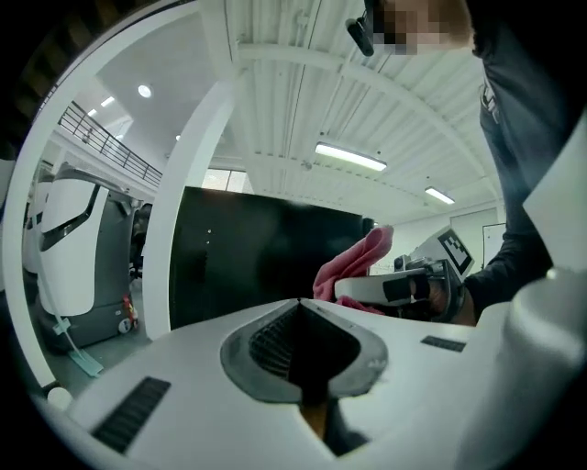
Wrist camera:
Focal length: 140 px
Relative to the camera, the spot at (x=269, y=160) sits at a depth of 269 cm.
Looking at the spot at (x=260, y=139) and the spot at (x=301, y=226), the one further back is the spot at (x=260, y=139).
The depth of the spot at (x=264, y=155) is 266 cm.
